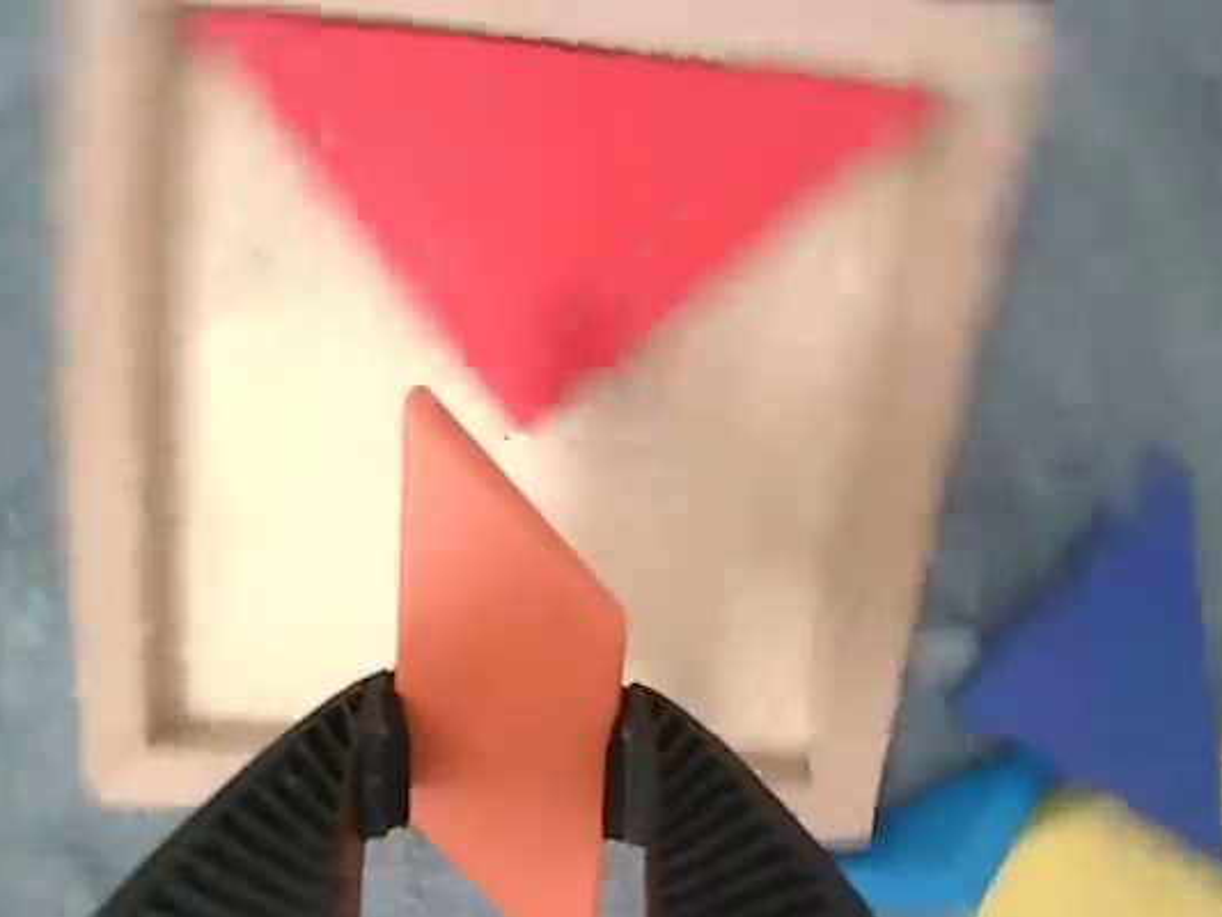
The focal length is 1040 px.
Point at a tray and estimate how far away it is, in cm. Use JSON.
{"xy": [106, 459], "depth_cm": 15.5}
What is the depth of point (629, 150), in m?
0.140
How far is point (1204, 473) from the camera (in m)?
0.150
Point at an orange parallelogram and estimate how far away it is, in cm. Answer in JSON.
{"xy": [507, 608], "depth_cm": 11.9}
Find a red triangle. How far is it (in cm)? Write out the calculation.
Location: (553, 218)
Opposite edges: (521, 425), (567, 45)
Span in the image = √((567 - 521)² + (425 - 45)²) = 383 px
Real span ≈ 5.0 cm
Depth = focal length × real span / span in the image = 1040 × 5.0 / 383 = 13.6 cm
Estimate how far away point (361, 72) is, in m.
0.139
